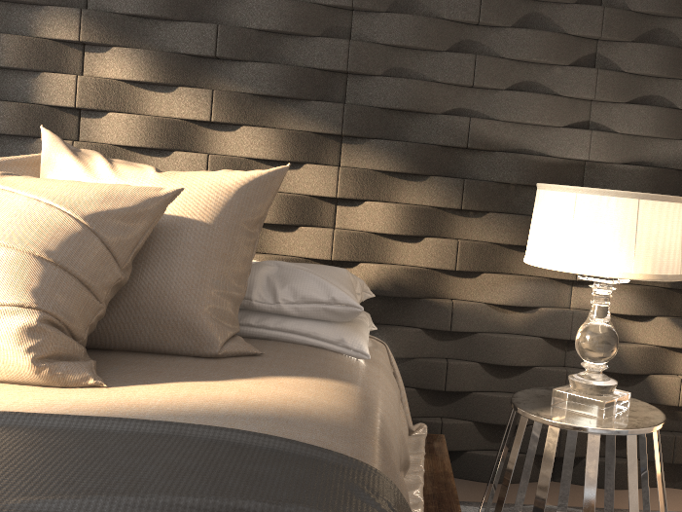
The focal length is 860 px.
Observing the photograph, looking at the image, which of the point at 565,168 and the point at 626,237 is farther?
the point at 565,168

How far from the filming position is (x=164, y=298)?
2062 mm

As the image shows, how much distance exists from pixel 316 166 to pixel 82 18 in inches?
32.1

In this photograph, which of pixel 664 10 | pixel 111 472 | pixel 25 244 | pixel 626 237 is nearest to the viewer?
pixel 111 472

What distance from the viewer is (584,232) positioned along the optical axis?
216cm

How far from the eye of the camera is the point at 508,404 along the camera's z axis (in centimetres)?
278

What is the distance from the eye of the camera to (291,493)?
50.8 inches

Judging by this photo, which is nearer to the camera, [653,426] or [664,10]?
[653,426]

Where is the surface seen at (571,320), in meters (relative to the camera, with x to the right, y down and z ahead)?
(0.76, 0.21, 2.75)

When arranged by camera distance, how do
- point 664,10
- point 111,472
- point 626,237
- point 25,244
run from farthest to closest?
point 664,10 > point 626,237 > point 25,244 > point 111,472

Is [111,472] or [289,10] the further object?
[289,10]

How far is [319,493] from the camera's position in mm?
1313

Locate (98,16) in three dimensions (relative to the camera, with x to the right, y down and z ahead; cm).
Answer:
(-72, -73, 274)

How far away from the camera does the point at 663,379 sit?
2.76 metres

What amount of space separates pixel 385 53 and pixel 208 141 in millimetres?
623

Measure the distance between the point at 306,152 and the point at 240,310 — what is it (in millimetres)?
627

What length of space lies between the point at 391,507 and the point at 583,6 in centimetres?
190

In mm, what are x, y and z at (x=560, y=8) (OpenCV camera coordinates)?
(705, -802, 2682)

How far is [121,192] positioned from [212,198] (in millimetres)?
258

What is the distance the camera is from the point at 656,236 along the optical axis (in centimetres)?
213

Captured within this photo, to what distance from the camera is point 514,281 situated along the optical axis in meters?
2.74

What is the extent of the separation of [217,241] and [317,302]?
13.3 inches

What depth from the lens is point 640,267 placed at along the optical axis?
6.98ft
